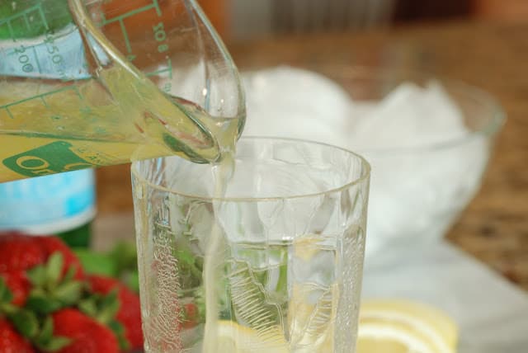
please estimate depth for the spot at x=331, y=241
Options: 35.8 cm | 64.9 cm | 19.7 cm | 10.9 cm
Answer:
35.8 cm
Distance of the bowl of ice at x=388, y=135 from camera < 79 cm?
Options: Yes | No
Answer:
Yes
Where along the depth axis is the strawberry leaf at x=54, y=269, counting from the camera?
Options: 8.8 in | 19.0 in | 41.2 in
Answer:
19.0 in
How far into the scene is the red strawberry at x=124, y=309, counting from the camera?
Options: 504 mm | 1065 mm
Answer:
504 mm
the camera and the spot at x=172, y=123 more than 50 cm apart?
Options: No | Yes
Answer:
No
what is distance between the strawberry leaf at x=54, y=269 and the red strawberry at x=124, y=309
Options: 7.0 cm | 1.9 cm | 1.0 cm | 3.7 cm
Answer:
3.7 cm
